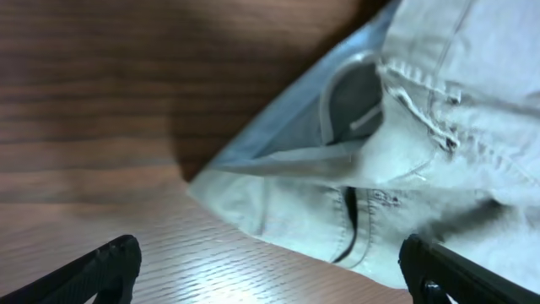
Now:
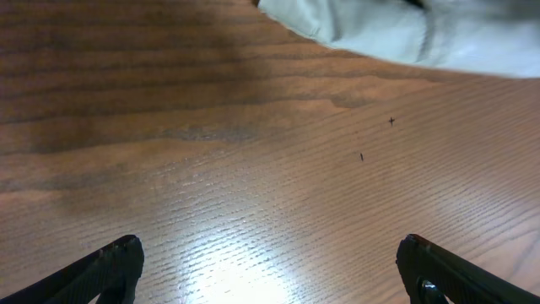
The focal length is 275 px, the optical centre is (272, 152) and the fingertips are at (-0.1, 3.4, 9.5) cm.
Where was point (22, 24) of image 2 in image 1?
[93, 56]
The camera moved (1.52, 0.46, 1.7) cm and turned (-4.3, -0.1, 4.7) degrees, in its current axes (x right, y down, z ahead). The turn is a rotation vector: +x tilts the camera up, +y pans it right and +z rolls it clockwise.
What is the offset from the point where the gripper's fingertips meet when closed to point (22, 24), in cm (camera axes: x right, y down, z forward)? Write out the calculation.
Match in image 1: (93, 56)
Lens distortion: small
Without the rotation = (93, 56) rotated by (4.3, 0.1, -4.7) degrees = (80, 48)
Shift in x = 80 - 22 = 58 px
Pixels from centre = 80 - 272 = -192 px
Depth = (focal length * move right - pixels from centre * move ahead) / shift = (275 * 1.52 - (-192) * 1.7) / 58 = (418 - (-326.4)) / 58 = 744.4 / 58 = 12.8 cm
Right of the camera ≈ -11.8 cm
Down from the camera ≈ -6.0 cm
Offset = (right, down, depth) - fingertips = (-11.8, -6.0, 12.8) - (-0.1, 3.4, 9.5) = (-11.7, -9.4, 3.3) cm
Between the fingers? no
